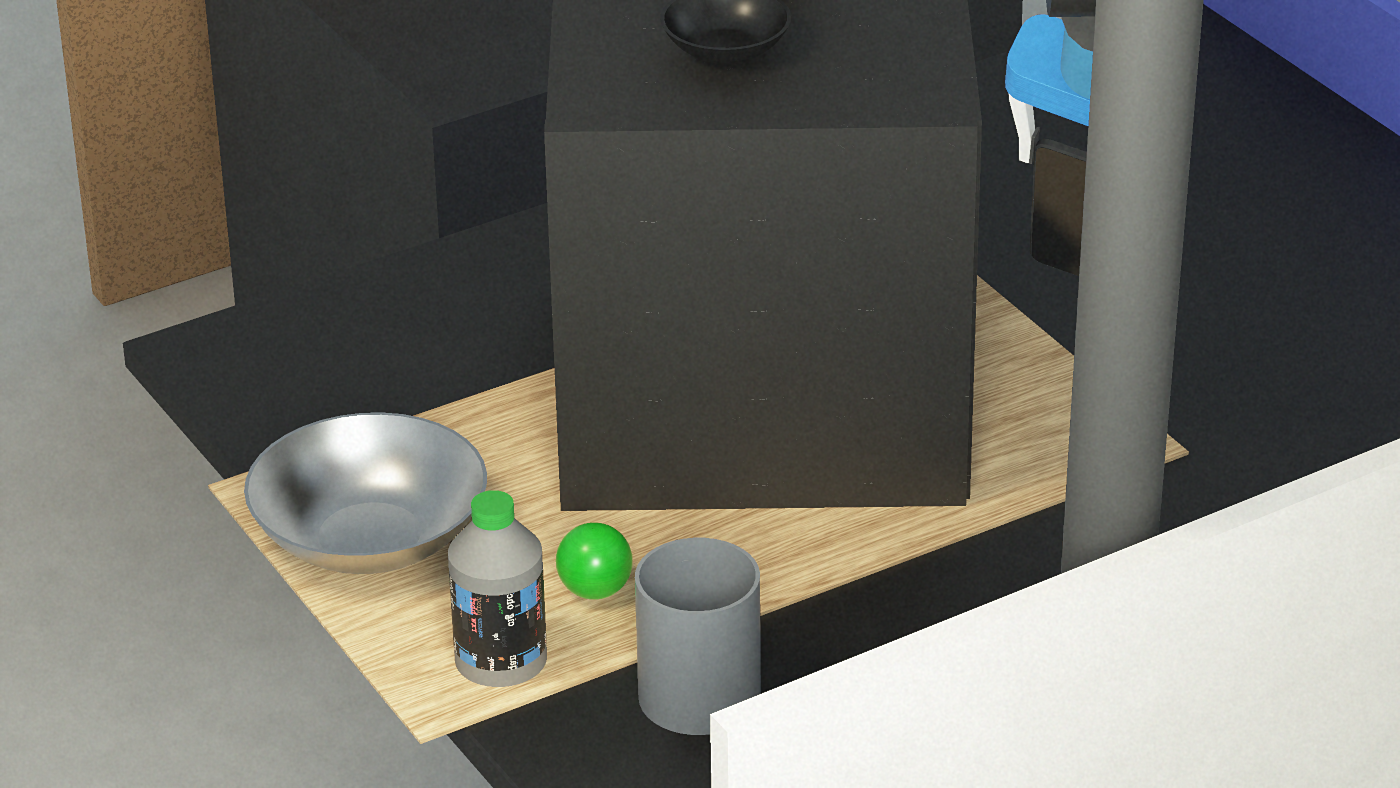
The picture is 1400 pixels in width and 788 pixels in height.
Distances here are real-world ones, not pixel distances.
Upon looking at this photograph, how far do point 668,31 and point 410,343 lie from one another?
0.445 m

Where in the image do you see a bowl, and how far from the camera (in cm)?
[365,490], 298.7 cm

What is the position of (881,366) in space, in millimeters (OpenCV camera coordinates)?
(135, -20, 2897)

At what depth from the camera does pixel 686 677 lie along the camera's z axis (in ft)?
8.951

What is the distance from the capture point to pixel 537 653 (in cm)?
280.1

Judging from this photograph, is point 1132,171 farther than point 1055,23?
No

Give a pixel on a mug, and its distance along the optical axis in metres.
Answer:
(696, 632), 2.705 metres

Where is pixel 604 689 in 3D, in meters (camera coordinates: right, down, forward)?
(-0.068, 0.212, 2.800)

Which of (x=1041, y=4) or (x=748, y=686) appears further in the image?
(x=1041, y=4)

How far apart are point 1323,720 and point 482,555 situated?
59.3 cm

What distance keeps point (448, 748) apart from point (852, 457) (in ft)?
4.005

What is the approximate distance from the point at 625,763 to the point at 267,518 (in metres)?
0.369

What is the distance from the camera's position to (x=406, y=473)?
9.801 feet

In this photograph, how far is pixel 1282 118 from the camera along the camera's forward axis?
343.8 cm

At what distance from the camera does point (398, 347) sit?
3163 mm

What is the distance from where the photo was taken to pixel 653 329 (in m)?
2.878

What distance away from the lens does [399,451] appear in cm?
299.2

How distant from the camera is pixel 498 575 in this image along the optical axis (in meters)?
2.745
